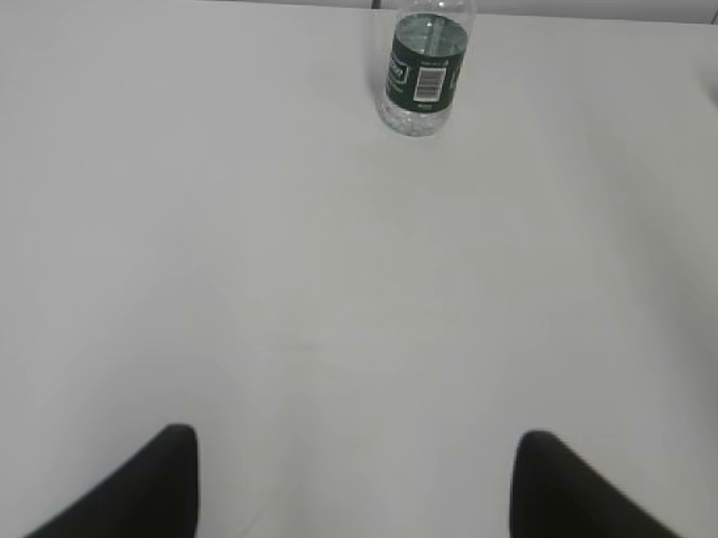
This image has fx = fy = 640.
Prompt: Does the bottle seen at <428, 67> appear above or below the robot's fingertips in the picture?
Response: above

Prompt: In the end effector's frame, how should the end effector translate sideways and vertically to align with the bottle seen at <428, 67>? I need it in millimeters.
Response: 55 millimeters right, then 52 millimeters up

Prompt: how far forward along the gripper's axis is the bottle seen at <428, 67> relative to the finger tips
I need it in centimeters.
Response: approx. 42.2 centimeters

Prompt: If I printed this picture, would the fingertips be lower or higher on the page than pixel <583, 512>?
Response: higher

